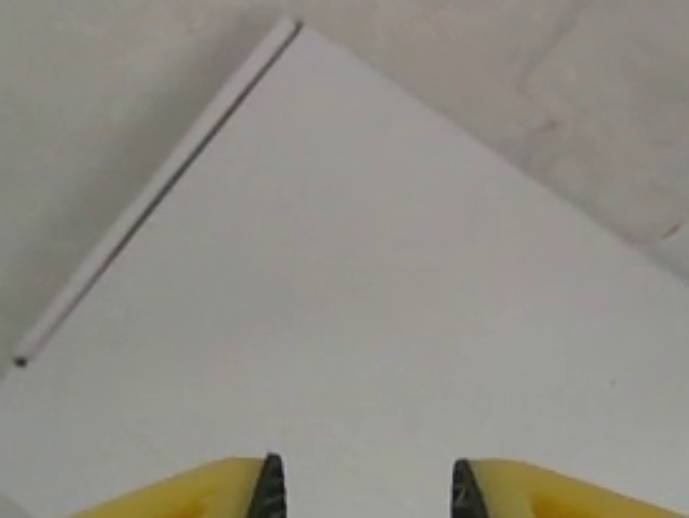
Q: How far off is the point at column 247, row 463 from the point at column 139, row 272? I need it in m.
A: Around 0.193 m.
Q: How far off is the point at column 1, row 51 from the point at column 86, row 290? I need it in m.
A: Around 0.092 m.
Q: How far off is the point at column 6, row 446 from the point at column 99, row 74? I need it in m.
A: Around 0.120 m.
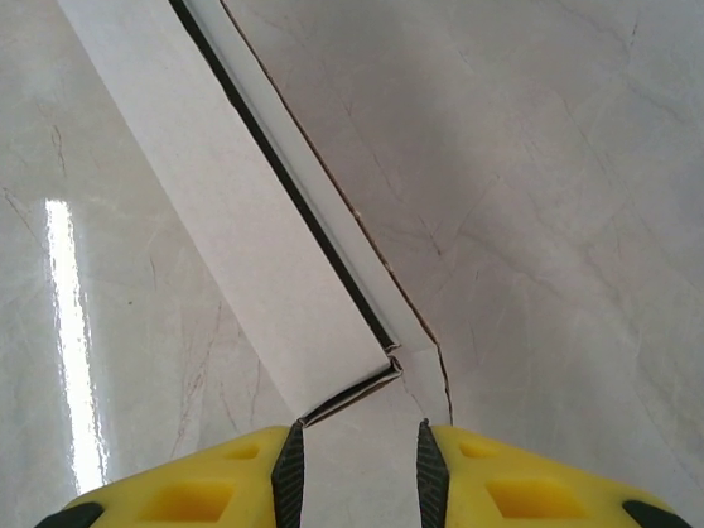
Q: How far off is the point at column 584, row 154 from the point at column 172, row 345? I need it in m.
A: Around 0.250 m.
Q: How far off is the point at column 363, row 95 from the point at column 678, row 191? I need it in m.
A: Around 0.190 m.
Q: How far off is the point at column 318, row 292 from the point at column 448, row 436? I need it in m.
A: Around 0.051 m.
